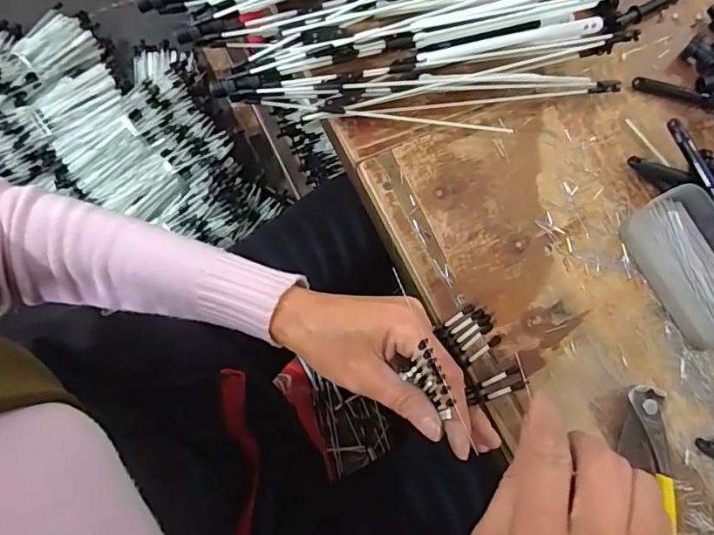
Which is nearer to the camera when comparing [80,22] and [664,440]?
[664,440]

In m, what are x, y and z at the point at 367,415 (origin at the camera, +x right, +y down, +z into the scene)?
(0.023, 0.293, 1.049)

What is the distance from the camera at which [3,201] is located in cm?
37.2

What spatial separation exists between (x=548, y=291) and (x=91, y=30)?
3.798ft

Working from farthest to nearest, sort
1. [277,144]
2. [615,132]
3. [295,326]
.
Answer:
[277,144] > [615,132] > [295,326]

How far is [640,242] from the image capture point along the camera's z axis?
1.296 ft

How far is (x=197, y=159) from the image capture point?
1.03 metres

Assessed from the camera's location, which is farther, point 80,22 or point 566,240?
point 80,22

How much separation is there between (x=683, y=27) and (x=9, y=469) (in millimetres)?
589

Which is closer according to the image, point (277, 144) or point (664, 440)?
point (664, 440)

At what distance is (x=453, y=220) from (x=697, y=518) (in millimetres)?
275

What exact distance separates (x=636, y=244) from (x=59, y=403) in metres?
0.40

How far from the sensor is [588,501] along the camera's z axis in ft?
0.66

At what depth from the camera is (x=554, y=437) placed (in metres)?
0.22

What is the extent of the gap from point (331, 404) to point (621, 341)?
0.76m

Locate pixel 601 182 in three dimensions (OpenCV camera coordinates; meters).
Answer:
(0.201, -0.070, 0.420)

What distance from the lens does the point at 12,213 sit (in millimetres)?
368

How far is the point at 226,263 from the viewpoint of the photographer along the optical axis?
0.36 m

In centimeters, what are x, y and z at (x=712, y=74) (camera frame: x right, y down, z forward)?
(30.5, -16.6, 43.0)

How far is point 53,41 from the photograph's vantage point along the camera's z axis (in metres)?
1.12

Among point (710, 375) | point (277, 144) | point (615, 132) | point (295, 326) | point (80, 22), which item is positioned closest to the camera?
point (295, 326)

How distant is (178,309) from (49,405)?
0.11 metres

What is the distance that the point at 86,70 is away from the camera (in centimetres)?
111.8
